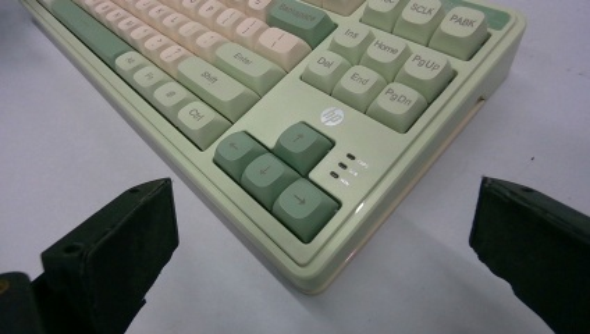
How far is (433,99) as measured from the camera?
123 millimetres

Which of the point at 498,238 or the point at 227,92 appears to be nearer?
the point at 498,238

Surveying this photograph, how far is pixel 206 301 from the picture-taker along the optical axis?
12.2 cm

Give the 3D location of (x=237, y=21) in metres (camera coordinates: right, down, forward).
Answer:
(-0.032, -0.082, 0.170)

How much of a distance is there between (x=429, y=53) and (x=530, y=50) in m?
0.084

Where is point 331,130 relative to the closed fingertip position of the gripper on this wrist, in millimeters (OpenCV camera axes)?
(7, -22, 14)

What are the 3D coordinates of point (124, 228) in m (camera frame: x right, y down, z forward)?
(-0.038, 0.014, 0.067)

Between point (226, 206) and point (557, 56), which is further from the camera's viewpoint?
point (557, 56)

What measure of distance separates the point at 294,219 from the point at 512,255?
0.202 feet

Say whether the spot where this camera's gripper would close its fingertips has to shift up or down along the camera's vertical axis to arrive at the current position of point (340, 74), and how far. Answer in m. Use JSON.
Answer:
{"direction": "up", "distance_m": 0.048}

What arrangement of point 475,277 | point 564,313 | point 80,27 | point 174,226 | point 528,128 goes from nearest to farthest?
point 564,313 < point 174,226 < point 475,277 < point 528,128 < point 80,27

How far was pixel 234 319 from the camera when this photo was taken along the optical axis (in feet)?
0.382

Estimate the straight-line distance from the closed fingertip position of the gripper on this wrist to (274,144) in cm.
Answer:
2.9

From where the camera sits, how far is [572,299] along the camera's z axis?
0.061m

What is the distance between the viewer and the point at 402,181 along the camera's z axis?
0.117 metres

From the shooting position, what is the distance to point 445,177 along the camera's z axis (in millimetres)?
133

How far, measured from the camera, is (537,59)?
0.526 ft

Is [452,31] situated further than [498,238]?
Yes

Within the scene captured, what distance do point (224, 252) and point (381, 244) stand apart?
66 millimetres

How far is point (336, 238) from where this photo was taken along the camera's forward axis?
0.342 ft

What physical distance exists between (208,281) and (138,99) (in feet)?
0.335

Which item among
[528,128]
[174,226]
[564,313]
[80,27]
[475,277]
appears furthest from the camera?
[80,27]

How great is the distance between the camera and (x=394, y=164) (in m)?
0.113

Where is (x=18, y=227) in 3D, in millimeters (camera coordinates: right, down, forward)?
(-145, 32, 158)

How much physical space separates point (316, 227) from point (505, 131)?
0.105m

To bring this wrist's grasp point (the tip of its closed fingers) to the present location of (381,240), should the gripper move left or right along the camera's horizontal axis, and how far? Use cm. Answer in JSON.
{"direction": "right", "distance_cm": 2.7}

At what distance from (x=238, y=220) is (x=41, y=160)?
0.494 feet
